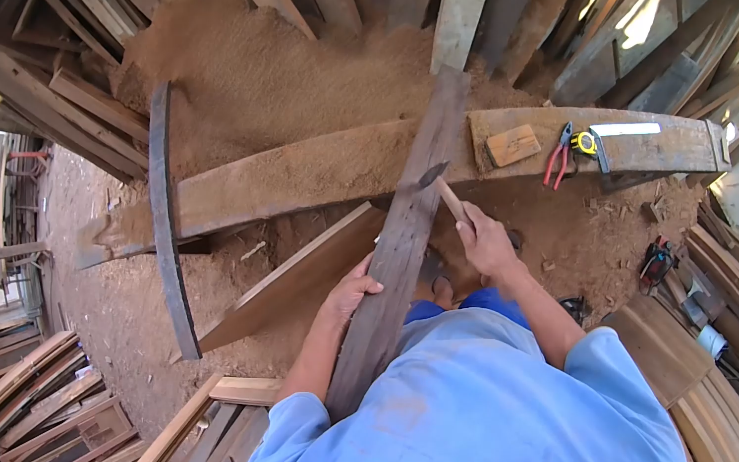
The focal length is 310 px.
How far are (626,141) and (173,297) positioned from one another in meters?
1.416

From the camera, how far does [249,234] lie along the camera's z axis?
146.1 centimetres

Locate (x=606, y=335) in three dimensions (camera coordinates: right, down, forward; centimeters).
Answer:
(32.4, 13.6, 30.7)

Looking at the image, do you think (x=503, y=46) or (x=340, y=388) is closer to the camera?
(x=340, y=388)

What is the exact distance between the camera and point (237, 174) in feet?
2.581

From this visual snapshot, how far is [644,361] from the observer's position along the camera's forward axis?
0.854 m

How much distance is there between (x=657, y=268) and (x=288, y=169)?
1.685 meters

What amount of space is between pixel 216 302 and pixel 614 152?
1.932 metres

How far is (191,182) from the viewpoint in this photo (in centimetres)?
82.8

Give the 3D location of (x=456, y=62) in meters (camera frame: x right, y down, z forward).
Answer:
(0.305, -0.624, 0.967)

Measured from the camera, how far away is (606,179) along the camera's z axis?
1.072 m

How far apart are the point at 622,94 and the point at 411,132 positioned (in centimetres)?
116.6

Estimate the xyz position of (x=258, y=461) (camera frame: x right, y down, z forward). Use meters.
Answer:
(-0.113, 0.218, 0.218)

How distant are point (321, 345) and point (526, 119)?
2.292ft

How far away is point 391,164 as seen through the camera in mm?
711

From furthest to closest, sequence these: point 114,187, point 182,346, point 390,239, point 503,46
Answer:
point 114,187
point 503,46
point 182,346
point 390,239

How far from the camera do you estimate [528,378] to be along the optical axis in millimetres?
280

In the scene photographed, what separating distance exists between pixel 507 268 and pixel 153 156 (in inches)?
41.59

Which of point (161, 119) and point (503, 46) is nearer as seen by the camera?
point (161, 119)

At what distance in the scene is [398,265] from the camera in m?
0.534

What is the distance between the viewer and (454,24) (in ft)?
2.661

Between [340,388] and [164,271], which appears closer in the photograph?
[340,388]

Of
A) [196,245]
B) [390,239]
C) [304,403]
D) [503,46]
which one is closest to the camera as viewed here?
[304,403]
